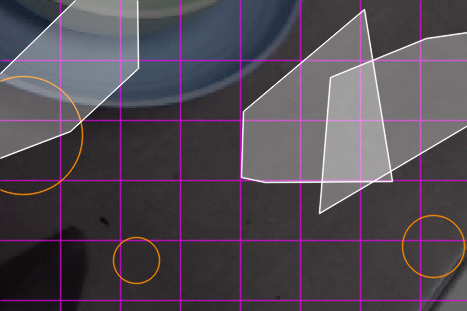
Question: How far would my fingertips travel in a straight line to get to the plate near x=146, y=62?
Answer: 10.5 in

